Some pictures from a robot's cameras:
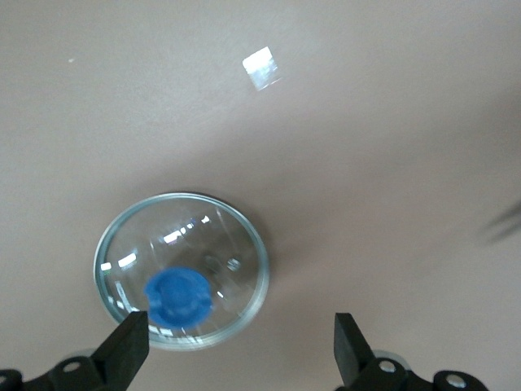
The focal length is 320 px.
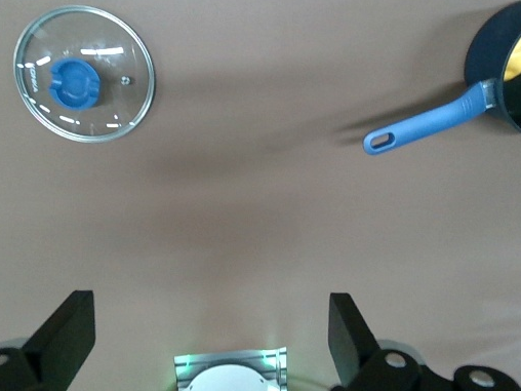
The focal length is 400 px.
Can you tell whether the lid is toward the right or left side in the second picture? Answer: left
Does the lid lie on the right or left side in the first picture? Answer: left
